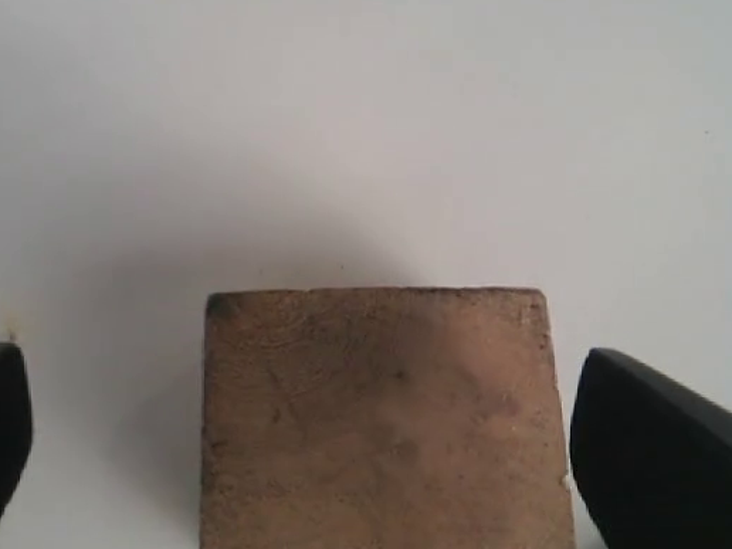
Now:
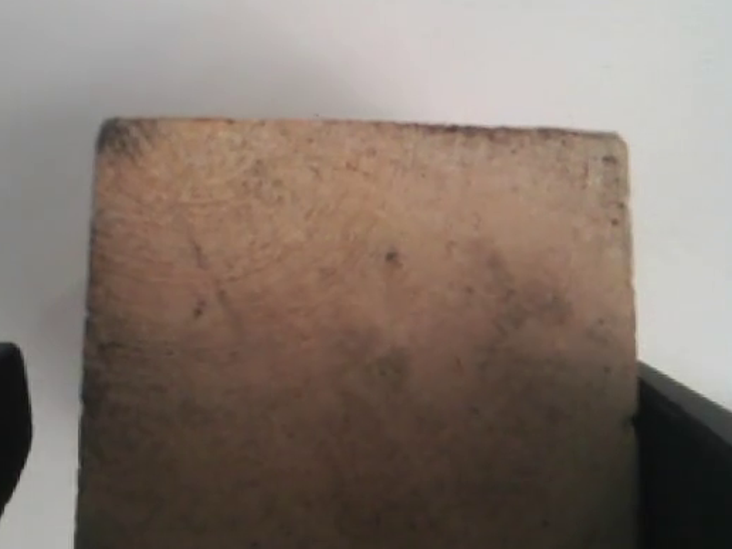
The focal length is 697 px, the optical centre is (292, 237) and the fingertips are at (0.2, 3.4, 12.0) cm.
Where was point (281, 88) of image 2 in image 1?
[312, 237]
